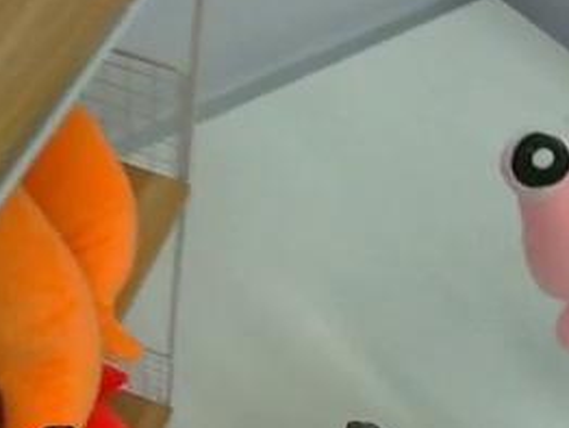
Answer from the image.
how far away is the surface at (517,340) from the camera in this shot 73.6 cm
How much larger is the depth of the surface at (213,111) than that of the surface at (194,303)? 15.9 cm
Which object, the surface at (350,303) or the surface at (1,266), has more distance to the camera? the surface at (350,303)
